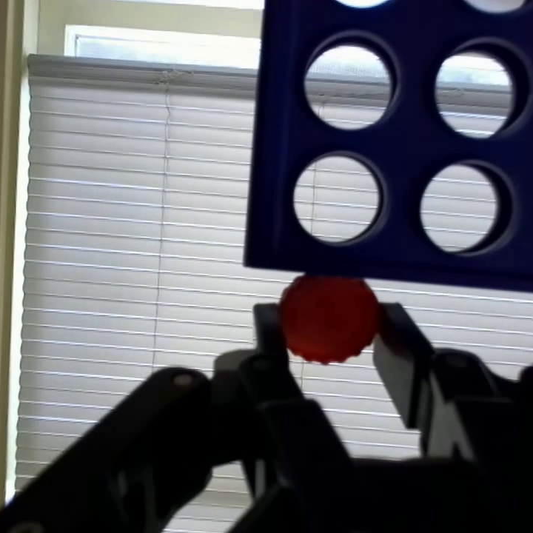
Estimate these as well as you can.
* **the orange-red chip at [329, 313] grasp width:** 3 cm
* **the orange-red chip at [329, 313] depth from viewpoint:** 16 cm
